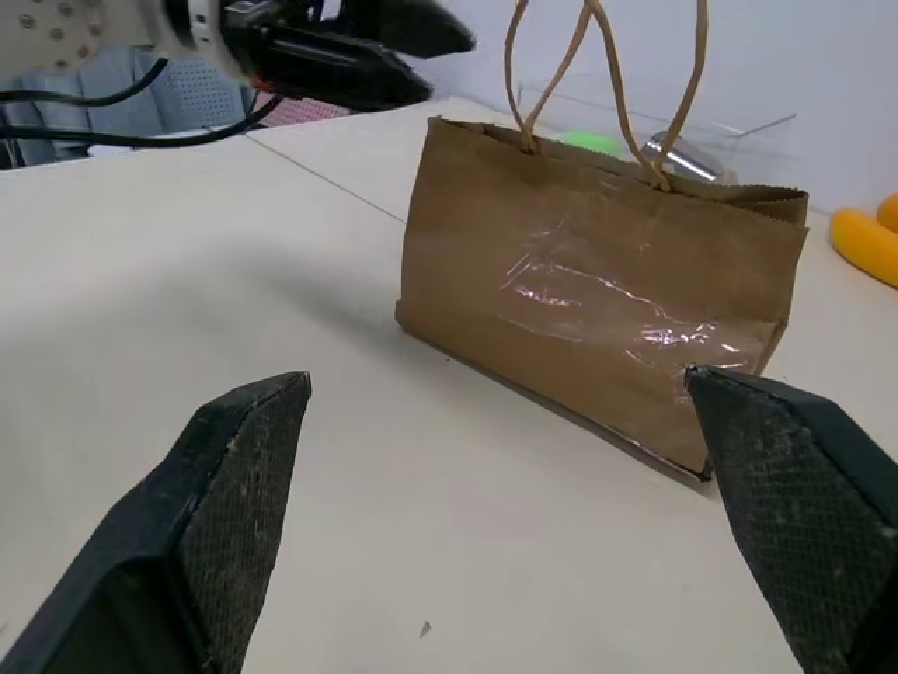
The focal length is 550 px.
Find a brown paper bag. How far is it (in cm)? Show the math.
Location: (578, 273)
Opposite edges: (429, 129), (788, 309)
Apparent size = √((788 − 429)² + (309 − 129)²) = 402 px
Real size ≈ 21.0 cm
Depth = focal length × real size ÷ apparent size = 550 × 21.0 ÷ 402 = 28.7 cm
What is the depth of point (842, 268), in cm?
49.9
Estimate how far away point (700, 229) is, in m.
0.26
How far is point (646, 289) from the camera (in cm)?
28.3
